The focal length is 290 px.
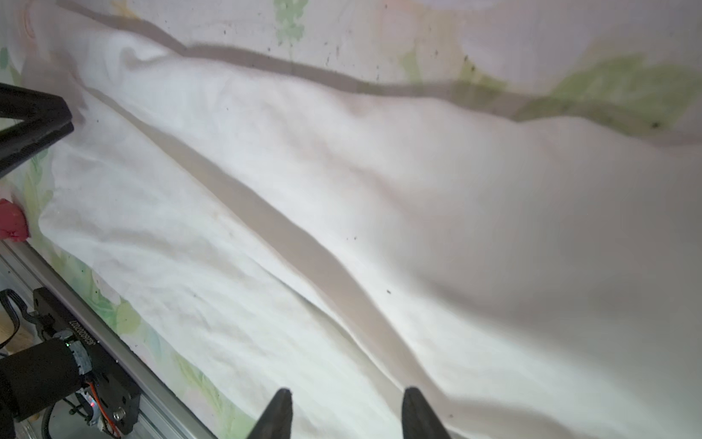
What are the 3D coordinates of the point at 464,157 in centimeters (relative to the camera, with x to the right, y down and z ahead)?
(4.5, -2.2, 11.5)

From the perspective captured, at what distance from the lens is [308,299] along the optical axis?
151 millimetres

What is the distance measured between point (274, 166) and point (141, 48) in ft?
0.438

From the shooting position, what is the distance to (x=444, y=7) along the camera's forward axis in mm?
121

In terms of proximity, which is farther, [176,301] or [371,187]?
[176,301]

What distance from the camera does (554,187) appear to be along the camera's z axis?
10.7cm

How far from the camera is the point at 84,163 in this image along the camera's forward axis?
251mm

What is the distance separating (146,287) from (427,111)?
26.0cm

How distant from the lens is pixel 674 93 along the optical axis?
0.096 meters

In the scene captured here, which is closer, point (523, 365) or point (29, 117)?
point (523, 365)

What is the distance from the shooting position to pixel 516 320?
0.381ft

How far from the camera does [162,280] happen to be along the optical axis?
23.1 centimetres

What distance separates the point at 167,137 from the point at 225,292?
0.102m

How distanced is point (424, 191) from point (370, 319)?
64mm

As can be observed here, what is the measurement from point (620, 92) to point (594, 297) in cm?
6.9

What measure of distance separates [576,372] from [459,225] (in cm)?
7.1

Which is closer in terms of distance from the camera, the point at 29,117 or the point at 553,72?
the point at 553,72

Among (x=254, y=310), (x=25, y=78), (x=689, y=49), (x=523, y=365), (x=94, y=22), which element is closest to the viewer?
(x=689, y=49)

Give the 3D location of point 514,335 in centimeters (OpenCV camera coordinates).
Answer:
(6.7, 4.5, 11.6)

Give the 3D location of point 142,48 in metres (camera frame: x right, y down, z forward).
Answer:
(-0.136, -0.104, 0.193)

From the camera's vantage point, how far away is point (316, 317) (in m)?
0.152

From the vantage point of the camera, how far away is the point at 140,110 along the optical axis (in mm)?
199

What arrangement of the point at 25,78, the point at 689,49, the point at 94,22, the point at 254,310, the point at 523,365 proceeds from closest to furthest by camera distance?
the point at 689,49, the point at 523,365, the point at 254,310, the point at 94,22, the point at 25,78
